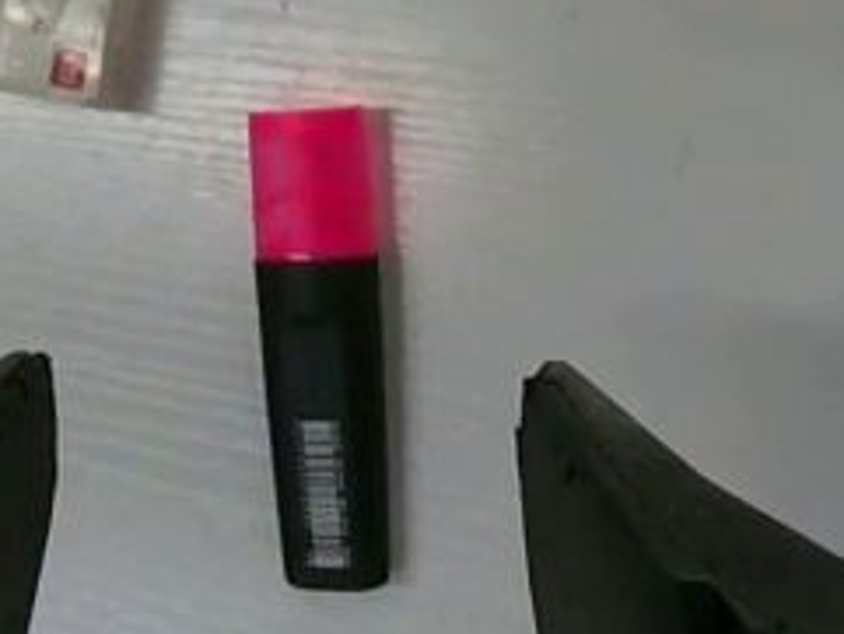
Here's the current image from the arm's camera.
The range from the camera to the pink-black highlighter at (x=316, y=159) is 29.0 cm.
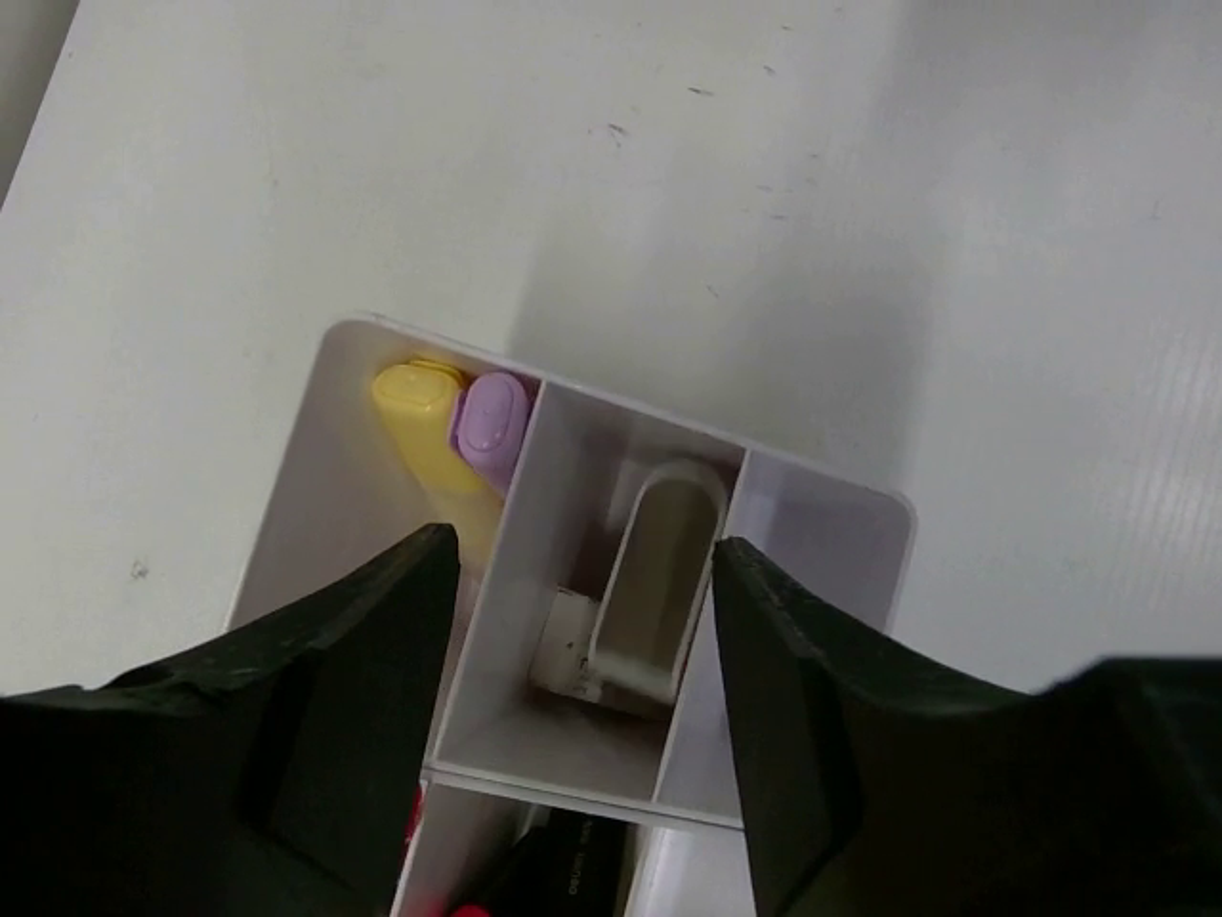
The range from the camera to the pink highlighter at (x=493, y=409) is 17.6 cm.
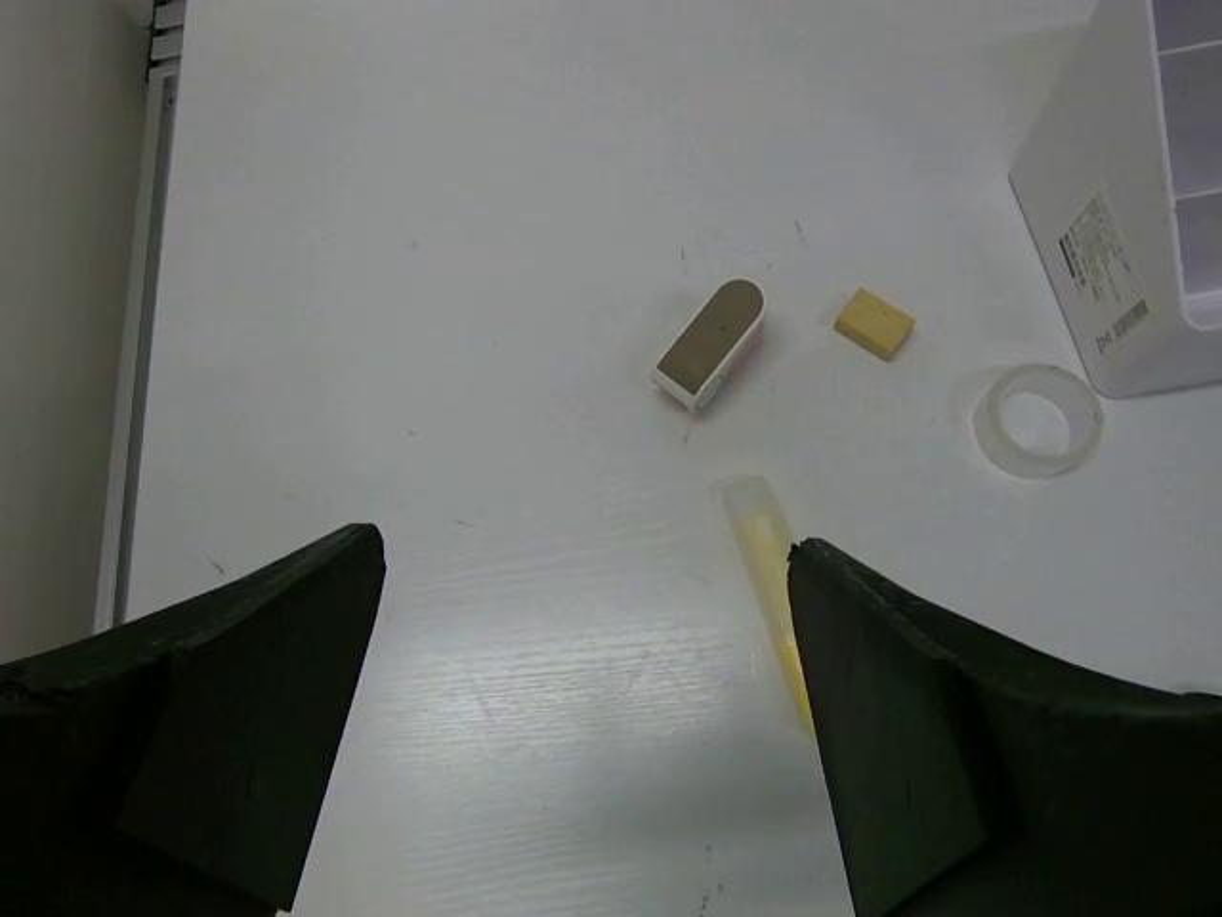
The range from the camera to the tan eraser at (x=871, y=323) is 36.9 cm.
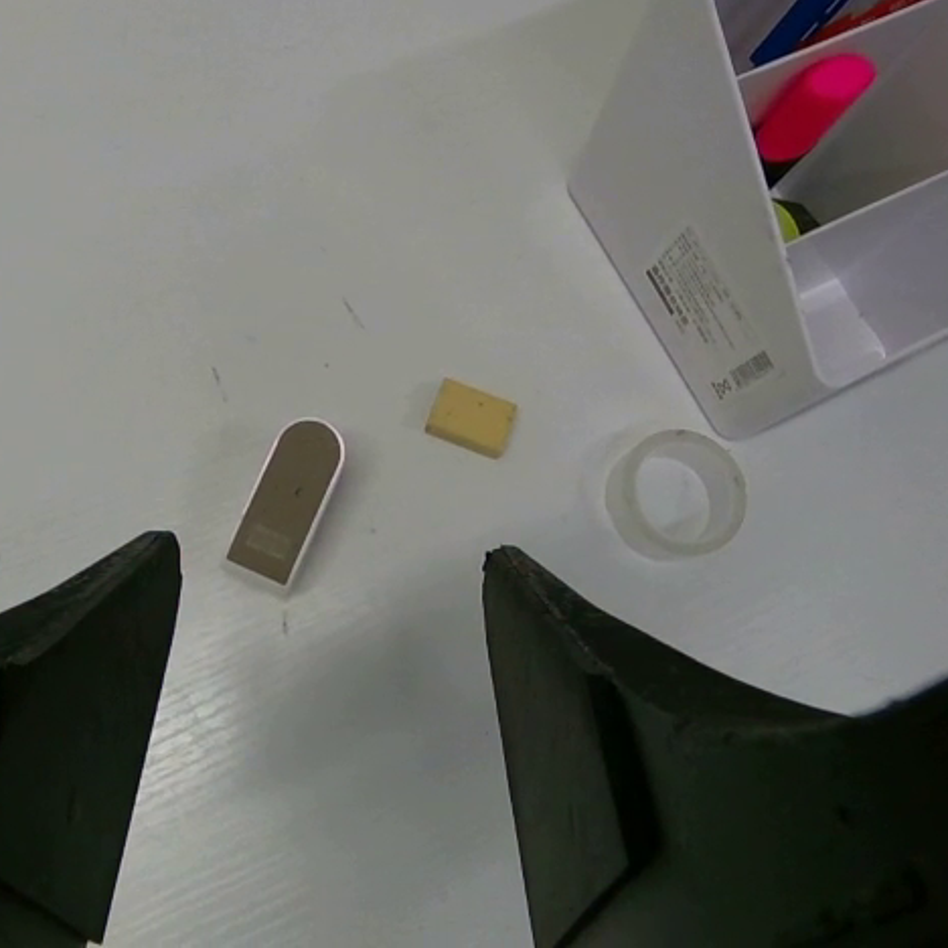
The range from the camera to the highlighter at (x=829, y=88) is 25.7 cm.
